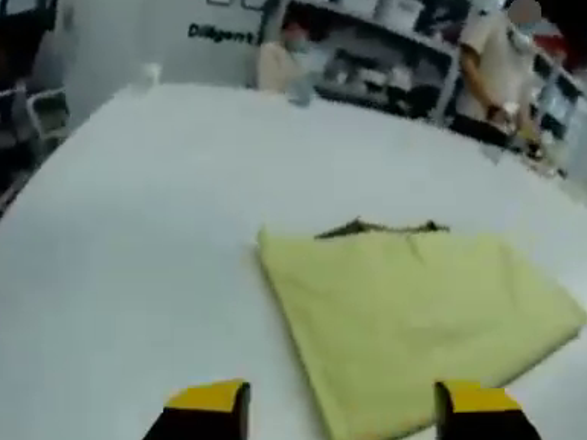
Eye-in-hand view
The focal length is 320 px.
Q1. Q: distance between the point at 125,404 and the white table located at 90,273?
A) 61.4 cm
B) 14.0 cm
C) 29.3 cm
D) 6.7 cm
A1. D)

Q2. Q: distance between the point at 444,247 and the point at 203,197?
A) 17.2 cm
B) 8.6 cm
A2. A)

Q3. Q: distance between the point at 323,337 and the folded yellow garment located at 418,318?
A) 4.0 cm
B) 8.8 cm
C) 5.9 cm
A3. C)

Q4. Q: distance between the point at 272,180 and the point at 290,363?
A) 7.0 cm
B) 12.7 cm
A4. B)

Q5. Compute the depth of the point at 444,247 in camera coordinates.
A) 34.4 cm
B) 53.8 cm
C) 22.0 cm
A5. C)

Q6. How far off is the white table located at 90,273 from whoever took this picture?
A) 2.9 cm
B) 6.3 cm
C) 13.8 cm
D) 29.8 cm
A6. C)

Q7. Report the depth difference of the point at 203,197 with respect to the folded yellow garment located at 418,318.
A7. 2.8 cm.

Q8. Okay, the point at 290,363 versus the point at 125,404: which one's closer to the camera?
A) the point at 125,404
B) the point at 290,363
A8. A)

